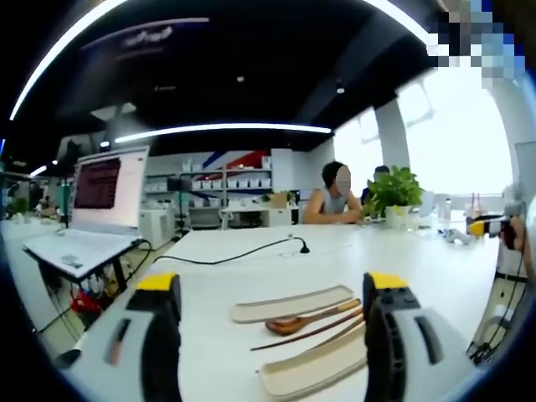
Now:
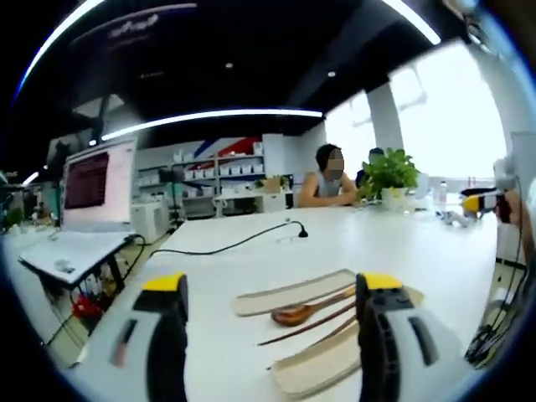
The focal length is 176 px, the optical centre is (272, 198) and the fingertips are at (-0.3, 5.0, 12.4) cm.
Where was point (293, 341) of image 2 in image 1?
[284, 349]
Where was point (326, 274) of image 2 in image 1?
[323, 288]
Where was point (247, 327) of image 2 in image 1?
[242, 333]
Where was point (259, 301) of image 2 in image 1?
[256, 309]
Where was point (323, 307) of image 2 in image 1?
[317, 320]
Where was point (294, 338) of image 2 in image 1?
[285, 346]
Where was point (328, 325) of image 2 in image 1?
[320, 336]
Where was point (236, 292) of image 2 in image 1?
[235, 300]
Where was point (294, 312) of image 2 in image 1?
[287, 323]
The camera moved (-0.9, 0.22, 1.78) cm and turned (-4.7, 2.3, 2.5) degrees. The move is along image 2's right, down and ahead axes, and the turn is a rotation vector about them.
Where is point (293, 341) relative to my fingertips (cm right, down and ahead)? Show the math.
Match in image 1: (284, 349)
Lens distortion: too large to triangulate
Depth by eye ≈ 17.2 cm
Right of the camera ≈ 2.7 cm
Down from the camera ≈ 18.8 cm
From the fingertips = (right, down, depth) − fingertips = (2.7, 18.8, 17.2) − (-0.3, 5.0, 12.4) = (3.0, 13.8, 4.8) cm
Between the fingers? no
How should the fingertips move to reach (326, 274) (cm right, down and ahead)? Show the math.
Match in image 1: (323, 288)
Lens distortion: too large to triangulate
Depth by eye ≈ 33.2 cm
Right of the camera ≈ 11.2 cm
Down from the camera ≈ 15.8 cm
From the fingertips = (right, down, depth) − fingertips = (11.2, 15.8, 33.2) − (-0.3, 5.0, 12.4) = (11.5, 10.8, 20.8) cm
Between the fingers? no
